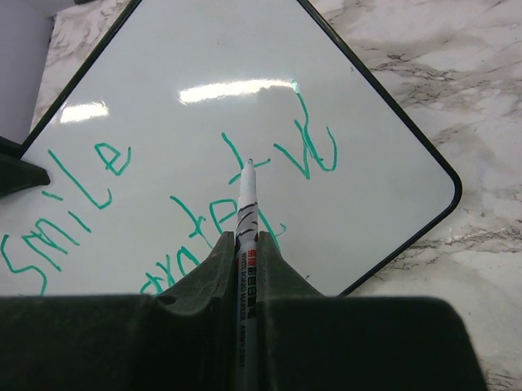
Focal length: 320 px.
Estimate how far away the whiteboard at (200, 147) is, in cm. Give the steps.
Physical span ~ 36.5 cm
Edges: (24, 147), (432, 147)
Span in pixels = 432 - 24 = 408 px
Distance from the camera = focal length * physical span / span in pixels = 320 * 36.5 / 408 = 28.6 cm
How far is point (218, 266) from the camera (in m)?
0.100
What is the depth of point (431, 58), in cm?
32.4
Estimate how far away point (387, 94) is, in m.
0.260
